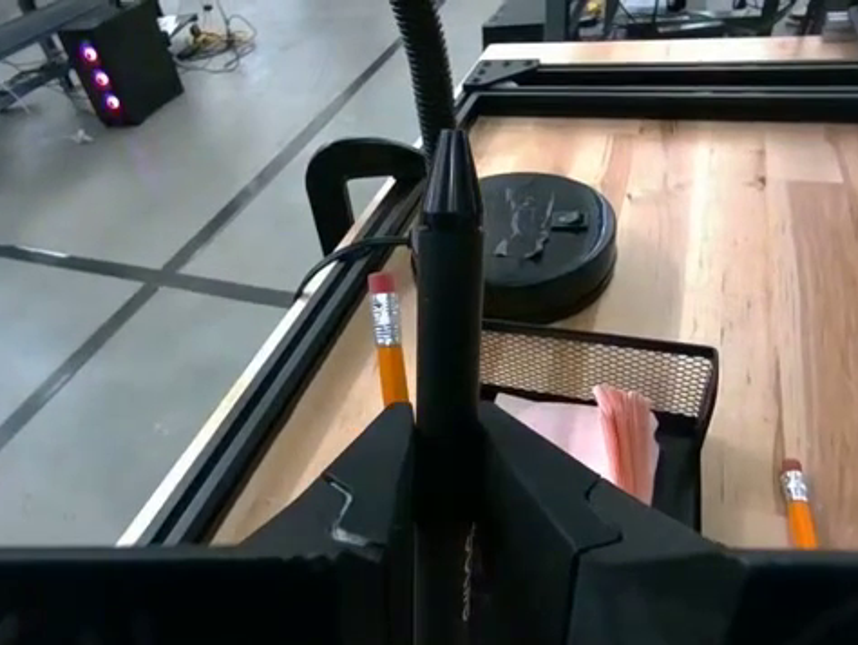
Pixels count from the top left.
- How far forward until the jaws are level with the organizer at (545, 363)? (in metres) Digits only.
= 0.159
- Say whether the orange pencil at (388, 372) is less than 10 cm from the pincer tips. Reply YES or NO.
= YES
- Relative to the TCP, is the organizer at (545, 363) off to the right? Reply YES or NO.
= YES
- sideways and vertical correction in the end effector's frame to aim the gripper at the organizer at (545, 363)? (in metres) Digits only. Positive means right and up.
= 0.059, -0.053
